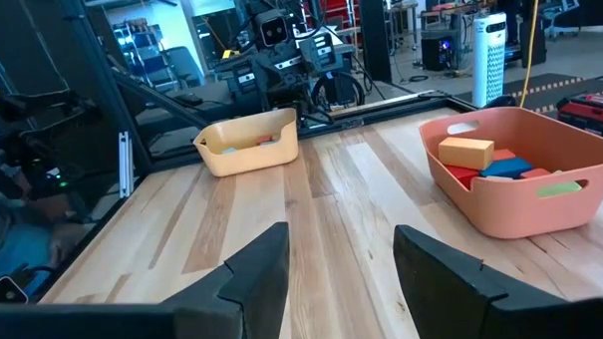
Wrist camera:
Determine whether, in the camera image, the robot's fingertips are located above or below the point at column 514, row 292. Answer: Above
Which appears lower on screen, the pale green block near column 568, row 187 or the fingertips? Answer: The fingertips
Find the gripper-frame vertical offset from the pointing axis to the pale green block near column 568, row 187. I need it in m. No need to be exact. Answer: down: 0.06
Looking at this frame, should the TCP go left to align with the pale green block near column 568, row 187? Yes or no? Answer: No
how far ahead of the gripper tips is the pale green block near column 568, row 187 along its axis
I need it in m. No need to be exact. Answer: 0.18
